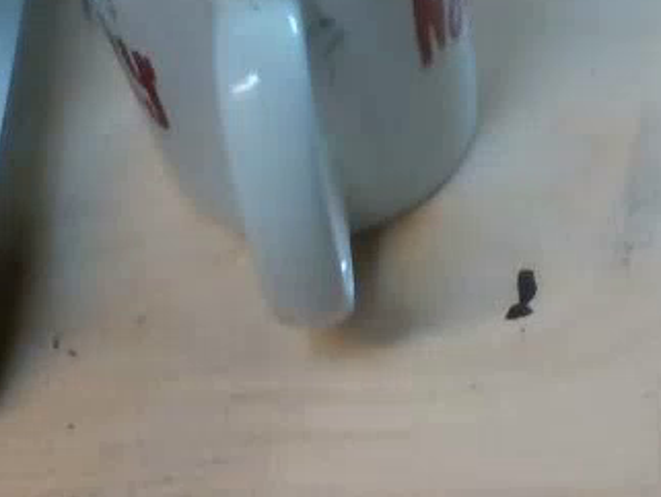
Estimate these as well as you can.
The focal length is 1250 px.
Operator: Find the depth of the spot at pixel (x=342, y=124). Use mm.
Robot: 260
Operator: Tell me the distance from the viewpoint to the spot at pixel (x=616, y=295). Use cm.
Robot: 26.8
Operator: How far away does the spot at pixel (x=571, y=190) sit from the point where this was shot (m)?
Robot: 0.288
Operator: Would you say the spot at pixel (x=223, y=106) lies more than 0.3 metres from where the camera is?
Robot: no
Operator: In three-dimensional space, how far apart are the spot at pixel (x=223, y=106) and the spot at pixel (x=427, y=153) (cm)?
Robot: 7.9
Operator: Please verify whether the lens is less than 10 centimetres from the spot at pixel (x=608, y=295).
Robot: no
